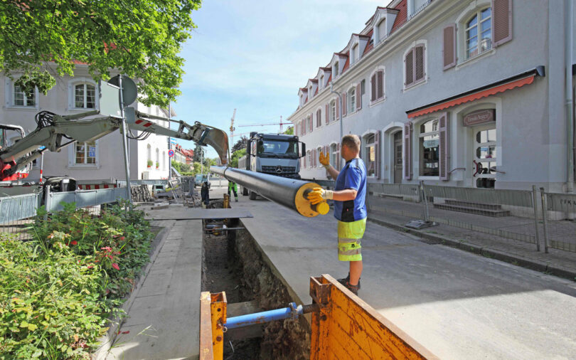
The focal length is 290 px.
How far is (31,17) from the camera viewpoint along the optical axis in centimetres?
572

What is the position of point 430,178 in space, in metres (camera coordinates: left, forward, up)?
(-6.06, 12.41, 0.08)

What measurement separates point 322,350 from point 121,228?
3.35 meters

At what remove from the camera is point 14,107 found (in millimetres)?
16922

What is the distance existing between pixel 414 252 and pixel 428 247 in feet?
2.19

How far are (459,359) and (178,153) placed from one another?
78.5 metres

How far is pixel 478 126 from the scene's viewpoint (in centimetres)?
1055

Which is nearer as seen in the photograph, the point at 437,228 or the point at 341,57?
the point at 437,228

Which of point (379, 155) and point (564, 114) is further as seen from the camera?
point (379, 155)

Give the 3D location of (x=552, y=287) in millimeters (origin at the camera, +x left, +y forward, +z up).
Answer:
(-3473, 3828, -1403)

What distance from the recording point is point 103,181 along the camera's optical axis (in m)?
14.4

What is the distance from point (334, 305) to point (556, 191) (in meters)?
9.17

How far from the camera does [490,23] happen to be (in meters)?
9.80

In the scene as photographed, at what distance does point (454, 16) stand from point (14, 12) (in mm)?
13053

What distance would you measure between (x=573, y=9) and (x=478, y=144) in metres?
4.35

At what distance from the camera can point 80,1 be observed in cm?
507

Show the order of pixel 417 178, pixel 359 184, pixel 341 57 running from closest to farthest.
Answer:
pixel 359 184 → pixel 417 178 → pixel 341 57

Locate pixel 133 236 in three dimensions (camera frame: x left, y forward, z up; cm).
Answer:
(226, 426, -83)

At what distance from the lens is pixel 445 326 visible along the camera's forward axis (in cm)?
280

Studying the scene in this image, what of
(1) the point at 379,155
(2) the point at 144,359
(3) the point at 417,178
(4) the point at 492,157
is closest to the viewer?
(2) the point at 144,359

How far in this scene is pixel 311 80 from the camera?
28.2 m

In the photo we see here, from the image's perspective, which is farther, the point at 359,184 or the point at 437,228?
the point at 437,228

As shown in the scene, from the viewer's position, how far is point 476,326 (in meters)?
2.80
